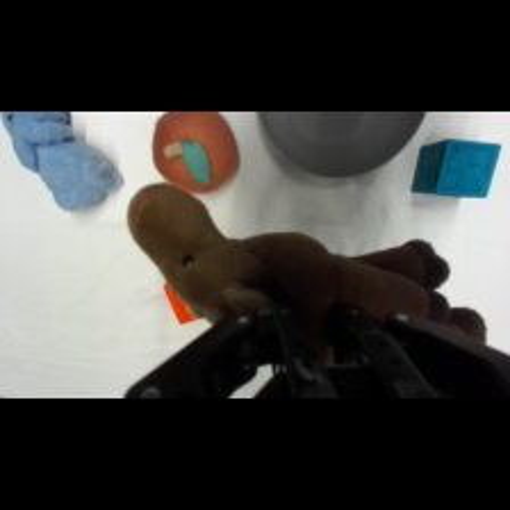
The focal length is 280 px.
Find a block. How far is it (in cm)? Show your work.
Pixel: (449, 167)
Edge pixels: (453, 194), (459, 142)
Span in the image = √((459 - 453)² + (194 - 142)²) = 52 px
Physical span ≈ 5.4 cm
Depth = focal length × physical span / span in the image = 280 × 5.4 / 52 = 29.1 cm
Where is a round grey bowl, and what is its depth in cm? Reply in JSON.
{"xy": [326, 144], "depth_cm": 34.5}
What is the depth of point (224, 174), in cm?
32.5
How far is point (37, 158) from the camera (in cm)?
32.8
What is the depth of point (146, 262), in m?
0.40
